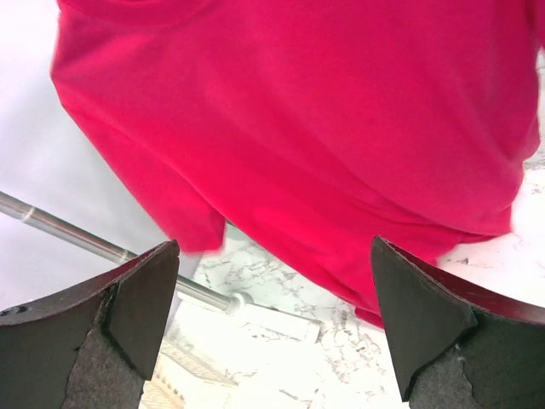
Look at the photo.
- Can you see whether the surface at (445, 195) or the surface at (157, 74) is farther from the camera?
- the surface at (445, 195)
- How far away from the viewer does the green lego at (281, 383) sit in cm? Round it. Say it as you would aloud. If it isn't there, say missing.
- missing
